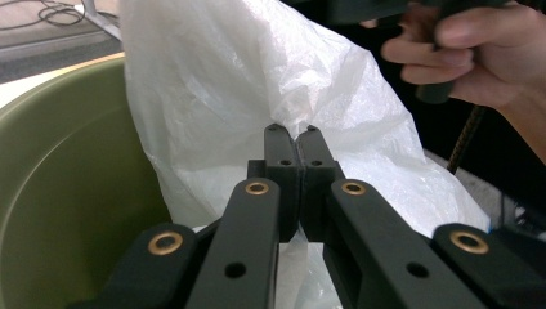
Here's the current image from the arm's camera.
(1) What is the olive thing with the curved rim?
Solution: It looks like a round, open container, such as a bin.
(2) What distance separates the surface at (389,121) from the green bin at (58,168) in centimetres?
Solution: around 18.8 centimetres
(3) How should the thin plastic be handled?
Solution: Pinch it gently and lift it slowly so that it doesn't tear or snag.
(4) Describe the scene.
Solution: A black two-jawed gripper reaches toward a crinkled, translucent white sheet of plastic. A rounded olive-green container is on the left, and a hand holding something dark is at the upper right. Some cables lie on the floor in the background.
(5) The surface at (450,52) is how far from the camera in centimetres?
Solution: around 17.7 centimetres
